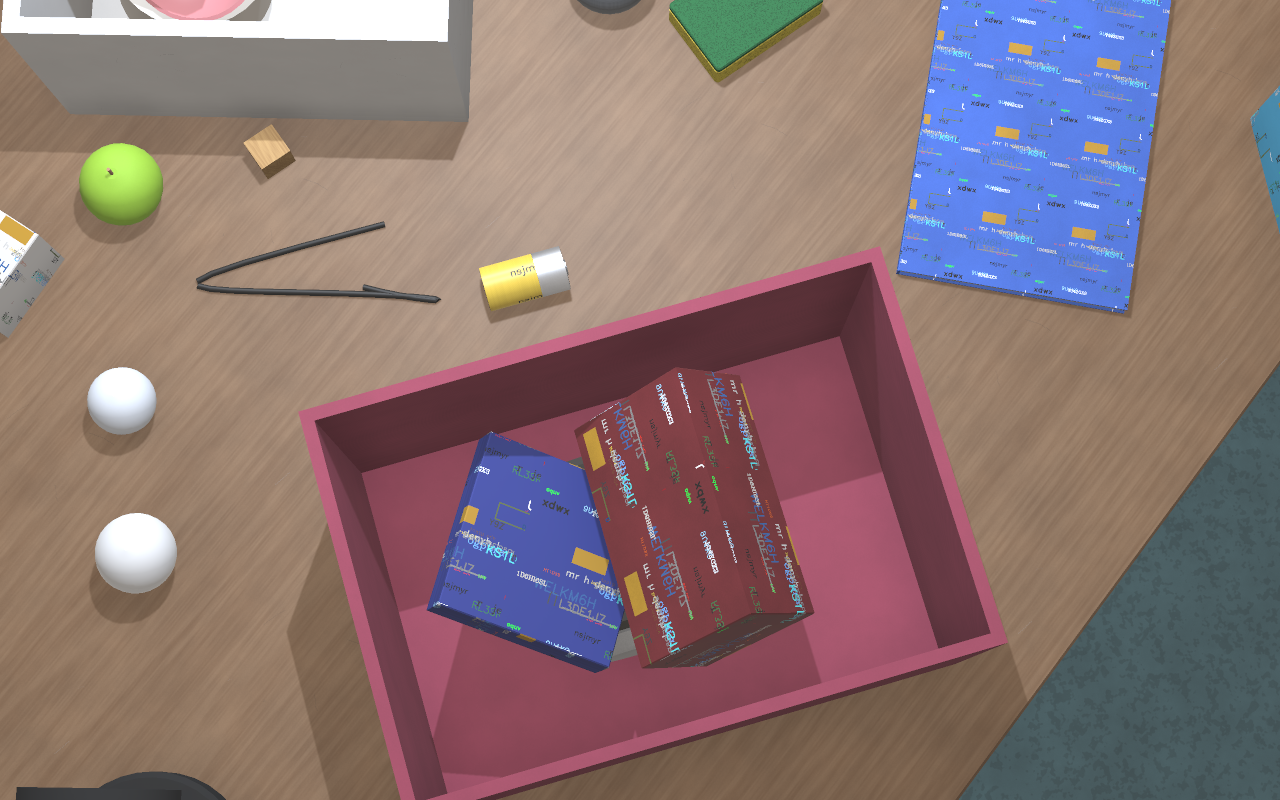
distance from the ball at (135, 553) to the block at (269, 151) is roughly 0.3 meters
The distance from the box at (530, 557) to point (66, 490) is 0.4 meters.
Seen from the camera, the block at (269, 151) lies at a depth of 1.5 meters.
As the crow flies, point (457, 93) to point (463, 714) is 0.4 meters.
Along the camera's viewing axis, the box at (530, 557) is 1.4 meters out.
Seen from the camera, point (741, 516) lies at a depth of 1.3 meters.
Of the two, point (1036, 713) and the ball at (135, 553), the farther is point (1036, 713).
